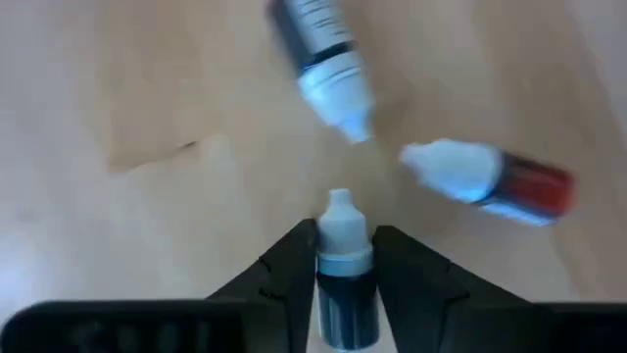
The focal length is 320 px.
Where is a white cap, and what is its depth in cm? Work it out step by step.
Pixel: (456, 166)
Endpoints: (447, 195), (453, 141)
Size in the image = sqrt((453 - 447)**2 + (195 - 141)**2) = 54 px
Actual size ~ 1.6 cm
Distance = focal length * actual size / size in the image = 320 * 1.6 / 54 = 9.5 cm
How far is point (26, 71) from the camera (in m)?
0.107
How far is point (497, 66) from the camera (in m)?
0.103
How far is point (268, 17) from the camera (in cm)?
10.4
